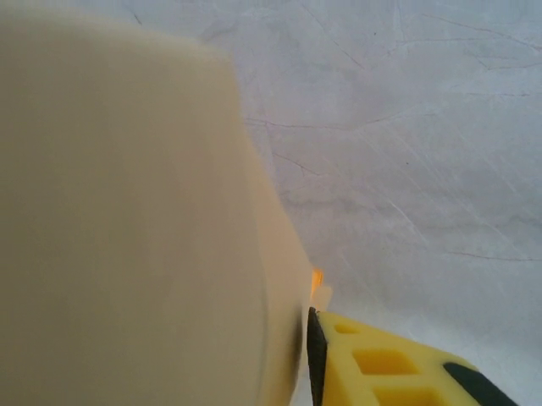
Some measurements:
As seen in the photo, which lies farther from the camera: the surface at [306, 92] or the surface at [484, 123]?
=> surface at [306, 92]
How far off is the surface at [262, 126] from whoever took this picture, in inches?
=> 7.1
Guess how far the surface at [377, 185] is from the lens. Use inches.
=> 6.3
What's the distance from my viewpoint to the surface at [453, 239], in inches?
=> 5.8
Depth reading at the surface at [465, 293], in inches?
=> 5.6
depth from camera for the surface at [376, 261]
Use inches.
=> 6.1
